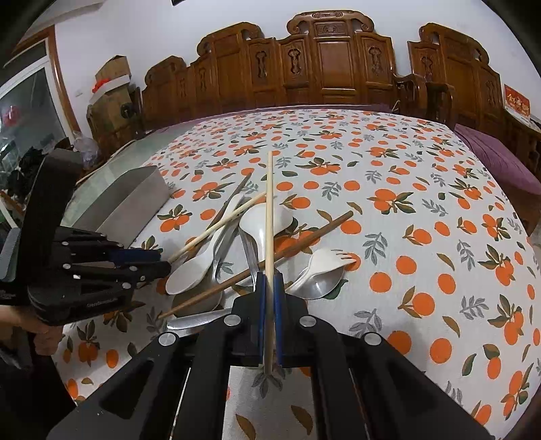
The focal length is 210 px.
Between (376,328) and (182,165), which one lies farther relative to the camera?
(182,165)

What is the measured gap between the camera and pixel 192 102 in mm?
1338

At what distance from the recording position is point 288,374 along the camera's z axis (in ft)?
0.378

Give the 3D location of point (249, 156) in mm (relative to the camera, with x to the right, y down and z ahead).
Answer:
(-36, -129, 359)

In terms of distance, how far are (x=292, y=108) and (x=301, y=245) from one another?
107.0 centimetres

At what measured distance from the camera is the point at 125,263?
0.159 meters

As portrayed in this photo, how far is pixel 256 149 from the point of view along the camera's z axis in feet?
1.236

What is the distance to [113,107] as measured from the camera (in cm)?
129.9

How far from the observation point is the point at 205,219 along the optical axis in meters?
0.250

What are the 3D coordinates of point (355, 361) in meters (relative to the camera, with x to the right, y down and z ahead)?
(0.033, 0.051, 0.063)

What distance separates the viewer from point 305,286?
0.492 feet

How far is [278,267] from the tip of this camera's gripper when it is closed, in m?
0.053

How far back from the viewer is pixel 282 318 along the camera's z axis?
8.2 cm

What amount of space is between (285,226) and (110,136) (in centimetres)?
202.9

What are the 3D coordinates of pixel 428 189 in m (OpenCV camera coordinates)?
(0.214, -0.053, 0.216)

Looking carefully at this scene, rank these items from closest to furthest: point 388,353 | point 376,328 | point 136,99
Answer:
point 388,353 < point 376,328 < point 136,99

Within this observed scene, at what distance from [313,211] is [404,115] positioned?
78.6 centimetres

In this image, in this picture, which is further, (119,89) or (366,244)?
(119,89)

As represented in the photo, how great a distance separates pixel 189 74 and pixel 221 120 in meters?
1.109

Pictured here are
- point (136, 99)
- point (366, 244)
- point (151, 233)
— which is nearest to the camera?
point (366, 244)

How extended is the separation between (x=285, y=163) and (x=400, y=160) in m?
0.191

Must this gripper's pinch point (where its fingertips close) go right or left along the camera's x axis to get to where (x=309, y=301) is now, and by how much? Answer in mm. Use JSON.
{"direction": "right", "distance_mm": 30}

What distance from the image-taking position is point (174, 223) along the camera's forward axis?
0.847ft

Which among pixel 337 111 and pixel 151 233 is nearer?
pixel 151 233

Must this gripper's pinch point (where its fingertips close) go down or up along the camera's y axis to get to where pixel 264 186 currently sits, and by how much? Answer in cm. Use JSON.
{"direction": "up", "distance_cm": 9.3}

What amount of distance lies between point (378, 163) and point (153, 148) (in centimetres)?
70.4

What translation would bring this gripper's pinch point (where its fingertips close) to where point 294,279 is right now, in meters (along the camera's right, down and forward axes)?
(0.020, 0.006, 0.041)
